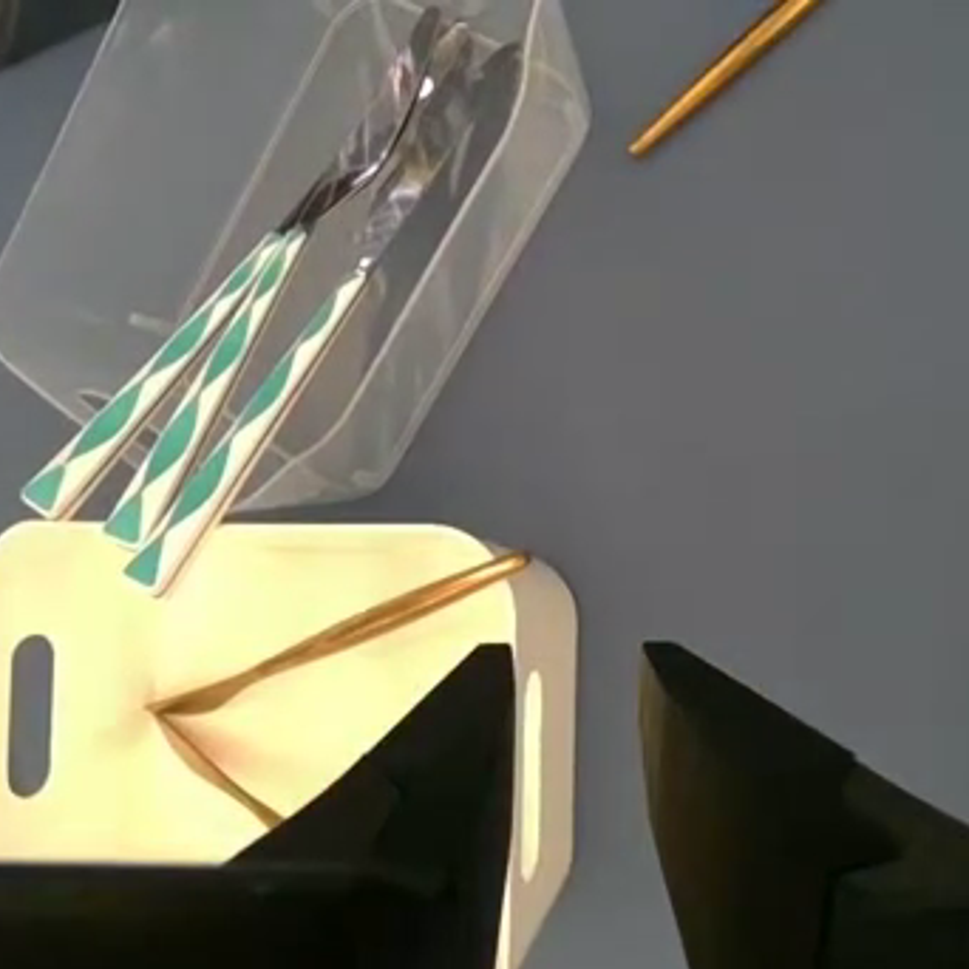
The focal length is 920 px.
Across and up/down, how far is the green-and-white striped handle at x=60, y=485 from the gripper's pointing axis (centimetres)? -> The in-plane displacement from the gripper axis to the green-and-white striped handle at x=60, y=485 amounts to 13.9 cm left and 2.9 cm down.
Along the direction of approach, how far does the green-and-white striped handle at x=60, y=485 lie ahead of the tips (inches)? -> I'd say 6.5 in.
